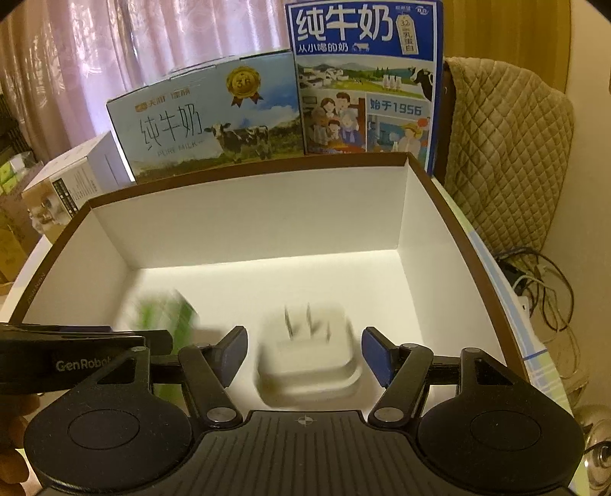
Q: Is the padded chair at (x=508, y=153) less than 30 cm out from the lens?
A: no
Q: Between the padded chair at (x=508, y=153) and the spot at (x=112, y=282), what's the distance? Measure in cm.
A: 73.0 cm
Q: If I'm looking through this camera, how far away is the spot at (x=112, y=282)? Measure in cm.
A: 28.8 cm
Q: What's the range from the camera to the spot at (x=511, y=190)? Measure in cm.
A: 51.9 cm
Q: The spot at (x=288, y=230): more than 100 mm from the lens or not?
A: yes
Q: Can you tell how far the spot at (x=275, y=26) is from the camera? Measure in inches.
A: 35.8 in
